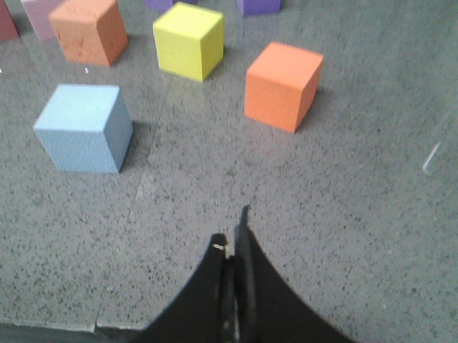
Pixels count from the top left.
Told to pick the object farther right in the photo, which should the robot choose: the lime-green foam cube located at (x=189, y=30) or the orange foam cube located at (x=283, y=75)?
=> the orange foam cube
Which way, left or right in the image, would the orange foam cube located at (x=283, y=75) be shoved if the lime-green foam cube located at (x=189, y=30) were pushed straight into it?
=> right
